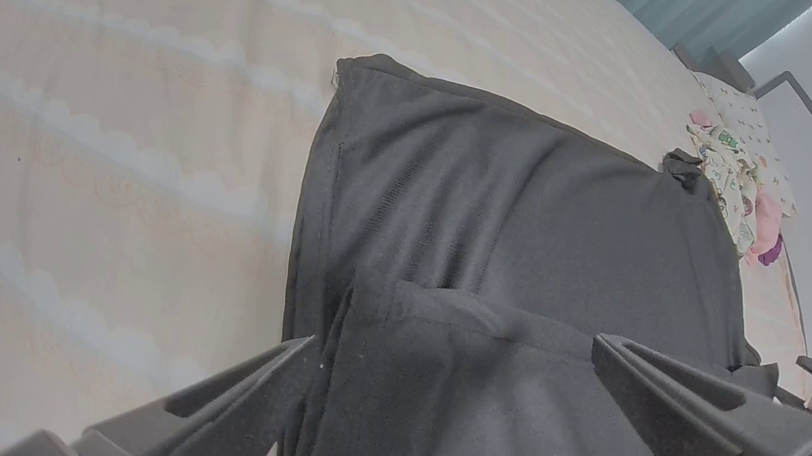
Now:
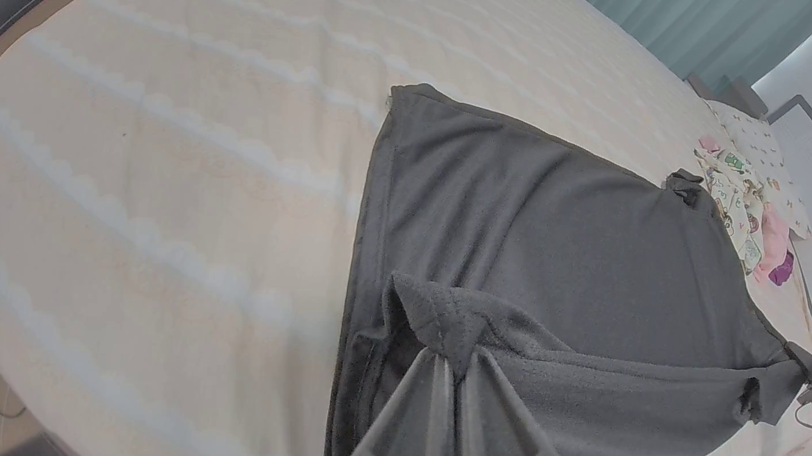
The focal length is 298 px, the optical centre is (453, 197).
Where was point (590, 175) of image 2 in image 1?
[586, 162]
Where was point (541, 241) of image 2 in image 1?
[532, 254]
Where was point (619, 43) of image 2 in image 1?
[607, 9]
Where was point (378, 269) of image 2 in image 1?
[321, 314]
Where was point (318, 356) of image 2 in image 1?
hidden
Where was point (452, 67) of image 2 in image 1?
[420, 32]
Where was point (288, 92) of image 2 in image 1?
[202, 77]
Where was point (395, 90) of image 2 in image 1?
[342, 64]
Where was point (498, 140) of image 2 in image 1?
[478, 124]
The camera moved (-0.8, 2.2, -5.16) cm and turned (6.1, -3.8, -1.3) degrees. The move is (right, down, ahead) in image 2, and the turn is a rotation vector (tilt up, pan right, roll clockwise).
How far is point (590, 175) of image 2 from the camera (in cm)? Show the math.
Match in image 1: (586, 162)
Lens distortion: too large to triangulate
Depth ≈ 30.0 cm
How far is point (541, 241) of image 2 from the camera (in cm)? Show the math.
Match in image 1: (532, 254)
Lens distortion: small
Corrected for the turn = (532, 254) rotated by (-6.1, 3.8, 1.3) degrees = (554, 291)
Disparity in y = 291 − 241 = 50 px
Pixels from centre = 291 − 197 = 94 px
Depth = (focal length × move down − pixels from centre × move ahead) ÷ disparity = (298 × 2.2 − 94 × (-5.16)) ÷ 50 = (655.6 − (-485.04)) ÷ 50 = 1140.64 ÷ 50 = 22.8 cm
